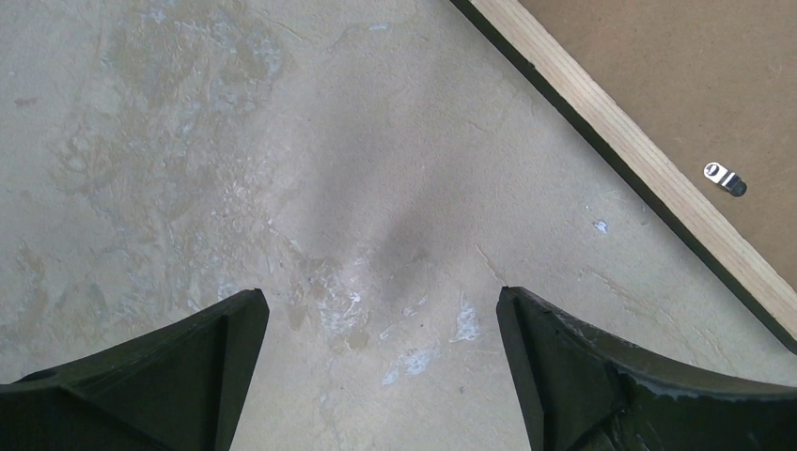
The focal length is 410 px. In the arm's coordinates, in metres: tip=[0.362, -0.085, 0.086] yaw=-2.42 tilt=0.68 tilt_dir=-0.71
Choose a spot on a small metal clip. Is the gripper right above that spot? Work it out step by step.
Small metal clip: at (718, 174)
Where the gripper would land: (402, 255)
Gap right in the picture ≈ 0.153 m
Gap up in the picture ≈ 0.045 m
Picture right, in the arm's axes = (cos(yaw), sin(yaw)) = (cos(-2.42), sin(-2.42)) = (-0.751, -0.661)
Picture up, in the arm's axes = (-sin(yaw), cos(yaw)) = (0.661, -0.751)
Move = gap right × picture right + gap up × picture up = 0.153 × (-0.751, -0.661) + 0.045 × (0.661, -0.751) = (-0.085, -0.135) m
Target = tip + move = (0.362, -0.085) + (-0.085, -0.135) = (0.277, -0.220) m
Length of the move = √((-0.085)² + (-0.135)²) = 0.160 m
Lined up (within 0.02 m)? 0.160 ≥ 0.02, so no
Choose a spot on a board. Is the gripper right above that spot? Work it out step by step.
Board: at (665, 77)
Where the gripper would land: (402, 255)
Gap right in the picture ≈ 0.124 m
Gap up in the picture ≈ 0.089 m
Picture right, in the arm's axes = (cos(yaw), sin(yaw)) = (cos(-2.42), sin(-2.42)) = (-0.751, -0.661)
Picture up, in the arm's axes = (-sin(yaw), cos(yaw)) = (0.661, -0.751)
Move = gap right × picture right + gap up × picture up = 0.124 × (-0.751, -0.661) + 0.089 × (0.661, -0.751) = (-0.034, -0.149) m
Target = tip + move = (0.362, -0.085) + (-0.034, -0.149) = (0.328, -0.234) m
Length of the move = √((-0.034)² + (-0.149)²) = 0.153 m
Lined up (within 0.02 m)? 0.153 ≥ 0.02, so no
